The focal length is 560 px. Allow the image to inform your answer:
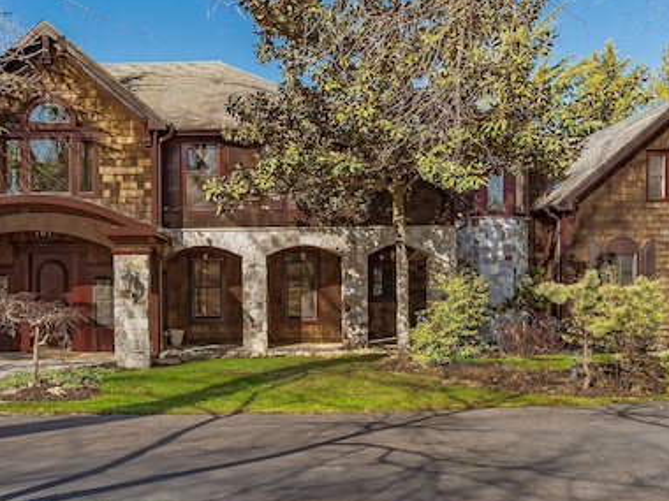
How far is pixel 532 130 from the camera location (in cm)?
1497

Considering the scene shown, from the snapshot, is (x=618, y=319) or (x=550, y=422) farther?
(x=618, y=319)

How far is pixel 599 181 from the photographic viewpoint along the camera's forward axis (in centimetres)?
1966

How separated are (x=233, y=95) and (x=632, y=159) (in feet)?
44.7

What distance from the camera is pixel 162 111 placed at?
1869 centimetres

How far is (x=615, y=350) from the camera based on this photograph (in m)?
14.3

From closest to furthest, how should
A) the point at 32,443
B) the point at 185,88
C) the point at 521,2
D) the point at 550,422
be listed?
the point at 521,2, the point at 32,443, the point at 550,422, the point at 185,88

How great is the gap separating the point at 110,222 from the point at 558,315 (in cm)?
1498

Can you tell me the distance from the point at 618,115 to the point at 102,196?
113 feet

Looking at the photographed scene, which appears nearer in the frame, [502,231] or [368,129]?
[368,129]

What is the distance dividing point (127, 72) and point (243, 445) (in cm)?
1848

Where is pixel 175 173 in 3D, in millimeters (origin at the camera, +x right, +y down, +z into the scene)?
(-5204, -2519, 17876)

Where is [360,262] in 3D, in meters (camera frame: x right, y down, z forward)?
(0.77, 0.40, 18.43)

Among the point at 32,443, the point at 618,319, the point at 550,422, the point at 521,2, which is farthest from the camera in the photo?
the point at 618,319

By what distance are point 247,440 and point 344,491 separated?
2.67 metres

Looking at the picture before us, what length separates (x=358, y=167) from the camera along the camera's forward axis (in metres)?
14.3

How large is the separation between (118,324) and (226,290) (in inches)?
210

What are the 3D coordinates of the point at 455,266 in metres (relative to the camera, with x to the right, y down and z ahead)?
(3.83, 0.51, 18.70)

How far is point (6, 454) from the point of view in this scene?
7.62 m

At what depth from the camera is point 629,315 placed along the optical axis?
44.1 ft

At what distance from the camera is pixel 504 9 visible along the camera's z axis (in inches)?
227

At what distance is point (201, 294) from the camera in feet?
64.1

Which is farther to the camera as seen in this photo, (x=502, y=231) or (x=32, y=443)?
(x=502, y=231)
